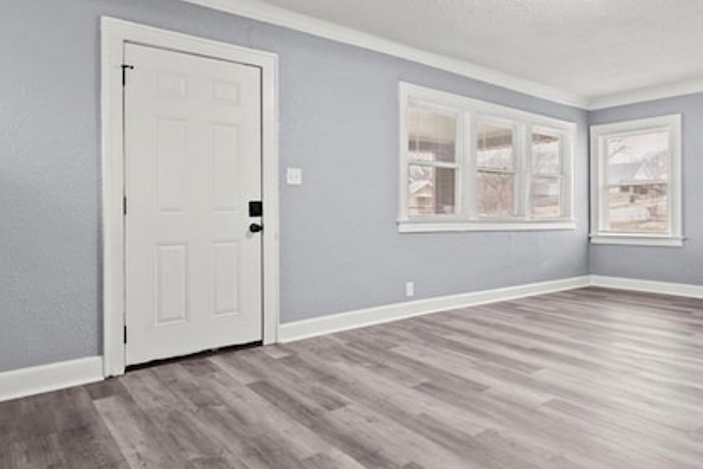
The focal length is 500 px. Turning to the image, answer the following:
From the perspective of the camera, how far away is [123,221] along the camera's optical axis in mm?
3167

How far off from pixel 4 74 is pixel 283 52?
1.82 metres

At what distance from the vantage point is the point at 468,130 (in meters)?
5.21

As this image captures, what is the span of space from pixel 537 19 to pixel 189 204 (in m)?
3.08

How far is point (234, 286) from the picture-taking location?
12.0ft

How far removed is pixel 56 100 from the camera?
292 cm

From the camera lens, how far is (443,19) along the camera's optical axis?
3.94 meters

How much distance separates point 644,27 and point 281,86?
3.09 meters

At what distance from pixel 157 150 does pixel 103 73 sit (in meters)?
0.55

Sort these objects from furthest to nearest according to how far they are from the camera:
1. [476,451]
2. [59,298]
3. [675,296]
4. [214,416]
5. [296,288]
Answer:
[675,296] → [296,288] → [59,298] → [214,416] → [476,451]

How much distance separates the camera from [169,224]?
11.0 ft

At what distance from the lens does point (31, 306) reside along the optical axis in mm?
2884

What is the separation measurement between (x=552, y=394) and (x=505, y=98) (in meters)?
3.89

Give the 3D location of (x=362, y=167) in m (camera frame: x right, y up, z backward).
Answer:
(0.10, 0.59, -4.33)

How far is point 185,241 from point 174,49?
129 cm

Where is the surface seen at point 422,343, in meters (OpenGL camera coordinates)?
(0.54, -0.82, -3.75)

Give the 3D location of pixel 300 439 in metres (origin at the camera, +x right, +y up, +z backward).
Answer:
(-0.22, -0.89, -2.22)

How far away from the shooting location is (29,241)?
2.87 m

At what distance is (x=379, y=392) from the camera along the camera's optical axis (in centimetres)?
275

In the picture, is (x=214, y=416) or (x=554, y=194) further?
(x=554, y=194)

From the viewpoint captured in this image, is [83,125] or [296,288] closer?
[83,125]

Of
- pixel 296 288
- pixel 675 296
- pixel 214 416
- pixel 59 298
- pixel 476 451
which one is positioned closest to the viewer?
pixel 476 451

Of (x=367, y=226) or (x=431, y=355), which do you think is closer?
(x=431, y=355)
